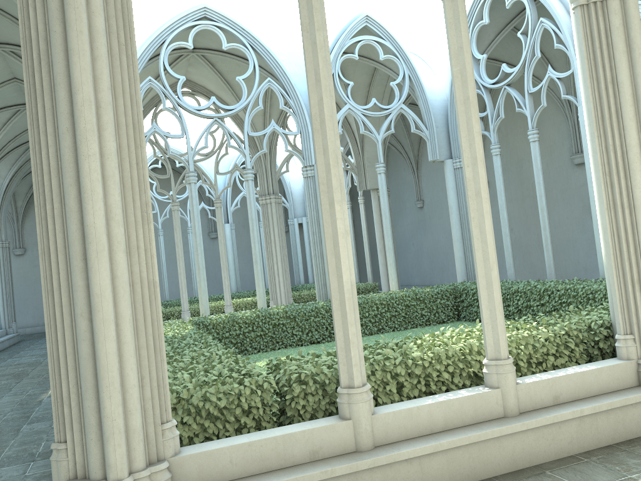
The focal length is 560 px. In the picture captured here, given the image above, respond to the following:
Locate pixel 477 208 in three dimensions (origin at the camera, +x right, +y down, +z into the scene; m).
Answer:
(1.28, -0.26, 4.54)

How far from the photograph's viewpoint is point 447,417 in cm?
424

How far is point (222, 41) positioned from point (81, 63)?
9.90 metres

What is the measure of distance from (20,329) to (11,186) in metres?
7.53

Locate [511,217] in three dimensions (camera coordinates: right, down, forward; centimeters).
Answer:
(650, -80, 1893)

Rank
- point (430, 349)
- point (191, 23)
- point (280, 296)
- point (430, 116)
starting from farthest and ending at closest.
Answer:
point (280, 296) > point (430, 116) > point (191, 23) > point (430, 349)

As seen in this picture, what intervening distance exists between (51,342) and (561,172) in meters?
16.1

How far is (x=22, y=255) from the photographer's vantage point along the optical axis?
26.4 m

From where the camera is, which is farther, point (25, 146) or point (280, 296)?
point (25, 146)

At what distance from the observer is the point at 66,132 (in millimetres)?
3404

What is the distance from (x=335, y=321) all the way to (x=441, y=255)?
1986cm

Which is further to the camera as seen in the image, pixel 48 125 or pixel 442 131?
pixel 442 131

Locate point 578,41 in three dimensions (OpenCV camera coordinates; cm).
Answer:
(238, -184, 512)

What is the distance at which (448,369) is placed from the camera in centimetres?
474

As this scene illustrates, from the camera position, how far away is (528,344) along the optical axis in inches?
203

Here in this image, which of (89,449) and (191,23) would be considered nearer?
(89,449)

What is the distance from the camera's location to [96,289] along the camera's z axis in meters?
3.31

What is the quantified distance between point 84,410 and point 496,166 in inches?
446

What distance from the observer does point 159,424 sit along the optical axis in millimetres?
3567

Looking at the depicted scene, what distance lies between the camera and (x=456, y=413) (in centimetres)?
428

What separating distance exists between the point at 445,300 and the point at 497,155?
3572 millimetres

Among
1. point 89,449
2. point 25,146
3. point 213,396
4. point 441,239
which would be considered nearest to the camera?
point 89,449

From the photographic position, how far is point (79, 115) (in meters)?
3.35
